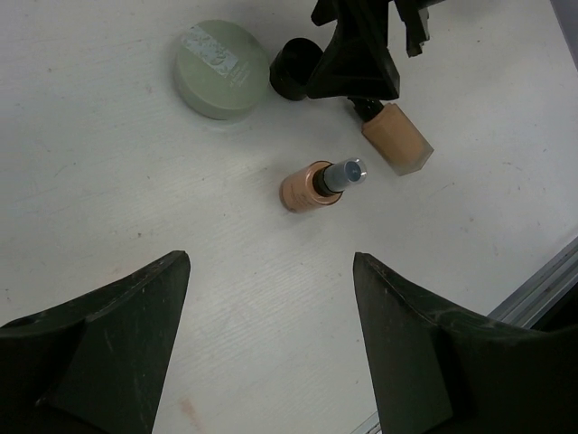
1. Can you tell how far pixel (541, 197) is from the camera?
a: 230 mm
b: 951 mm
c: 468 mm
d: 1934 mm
c: 468 mm
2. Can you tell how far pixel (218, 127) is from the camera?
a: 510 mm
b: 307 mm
b: 307 mm
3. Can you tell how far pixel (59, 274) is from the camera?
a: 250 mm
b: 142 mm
a: 250 mm
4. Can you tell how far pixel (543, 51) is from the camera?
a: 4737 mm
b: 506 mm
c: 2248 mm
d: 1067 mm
b: 506 mm
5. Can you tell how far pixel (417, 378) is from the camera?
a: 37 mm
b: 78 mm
b: 78 mm
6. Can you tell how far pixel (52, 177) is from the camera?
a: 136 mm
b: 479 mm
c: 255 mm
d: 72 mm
c: 255 mm
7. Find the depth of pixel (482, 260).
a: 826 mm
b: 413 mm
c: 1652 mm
b: 413 mm
